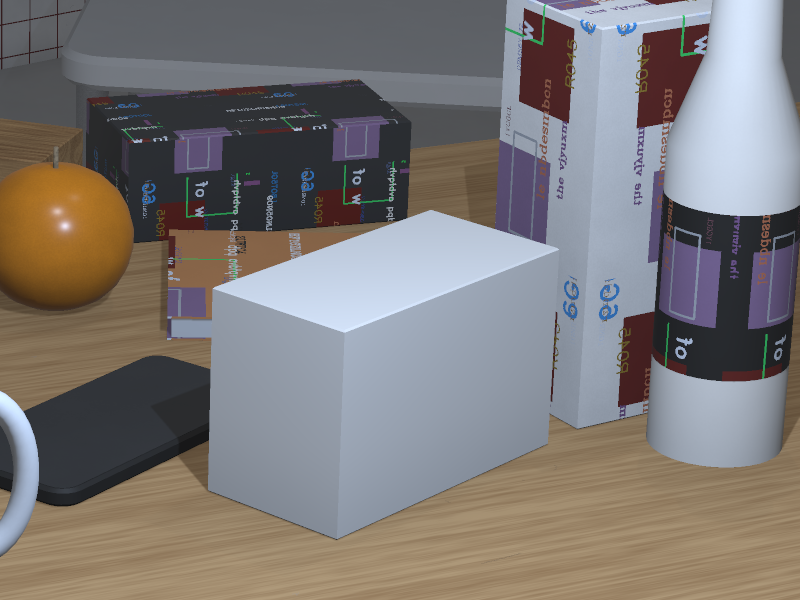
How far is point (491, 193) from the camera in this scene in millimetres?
1843

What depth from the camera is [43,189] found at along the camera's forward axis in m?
1.620

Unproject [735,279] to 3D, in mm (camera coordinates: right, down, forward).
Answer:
(142, -9, 1475)

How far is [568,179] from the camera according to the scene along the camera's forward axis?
1512 millimetres

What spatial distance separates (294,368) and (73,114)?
2.967 meters

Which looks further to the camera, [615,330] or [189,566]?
[615,330]

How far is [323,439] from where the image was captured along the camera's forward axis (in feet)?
4.615

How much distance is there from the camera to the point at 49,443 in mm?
1478

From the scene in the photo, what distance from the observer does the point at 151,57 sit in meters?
2.968

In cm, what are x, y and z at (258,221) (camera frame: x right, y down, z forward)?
(-7.2, -4.0, 176.6)

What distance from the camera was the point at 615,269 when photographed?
4.989ft

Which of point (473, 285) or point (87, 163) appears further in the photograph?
point (87, 163)

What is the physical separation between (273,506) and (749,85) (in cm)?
26.5

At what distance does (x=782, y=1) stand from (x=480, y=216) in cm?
37.7

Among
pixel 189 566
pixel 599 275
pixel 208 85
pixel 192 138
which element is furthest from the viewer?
pixel 208 85

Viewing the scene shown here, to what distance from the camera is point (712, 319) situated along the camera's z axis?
4.862 feet

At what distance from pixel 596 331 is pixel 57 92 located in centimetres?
295.9
